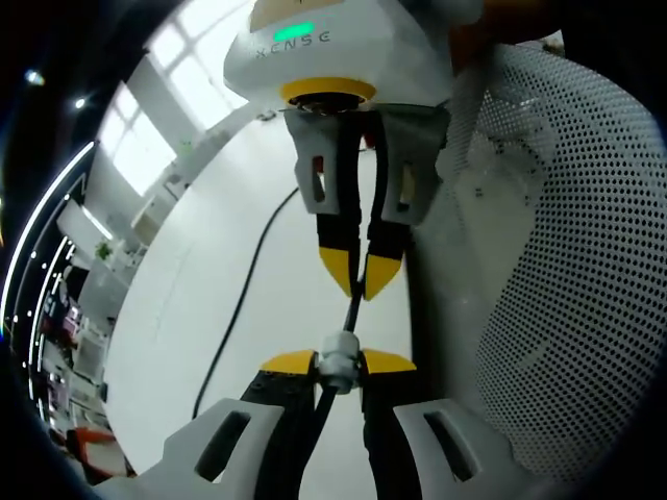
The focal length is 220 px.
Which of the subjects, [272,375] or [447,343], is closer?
[272,375]

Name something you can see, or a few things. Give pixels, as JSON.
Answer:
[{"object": "white cable gland", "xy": [340, 354]}]

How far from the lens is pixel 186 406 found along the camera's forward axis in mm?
236

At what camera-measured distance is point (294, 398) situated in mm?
63

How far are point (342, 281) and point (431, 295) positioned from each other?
12.9 centimetres

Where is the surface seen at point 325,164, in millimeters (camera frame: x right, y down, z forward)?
(-6, -46, 110)

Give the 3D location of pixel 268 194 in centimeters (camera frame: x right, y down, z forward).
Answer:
(-16.9, -14.2, 51.5)

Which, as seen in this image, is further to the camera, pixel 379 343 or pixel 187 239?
pixel 187 239

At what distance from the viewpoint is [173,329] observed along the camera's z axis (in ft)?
1.20

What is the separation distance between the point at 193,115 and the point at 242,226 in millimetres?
2864

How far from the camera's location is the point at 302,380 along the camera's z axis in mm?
75

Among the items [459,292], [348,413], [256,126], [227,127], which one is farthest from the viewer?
[227,127]

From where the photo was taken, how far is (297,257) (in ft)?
1.10

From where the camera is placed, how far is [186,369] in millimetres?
286

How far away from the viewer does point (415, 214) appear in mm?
105

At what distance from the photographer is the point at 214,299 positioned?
0.36 m

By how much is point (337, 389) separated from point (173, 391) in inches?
15.94

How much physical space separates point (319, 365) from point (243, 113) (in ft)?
9.44
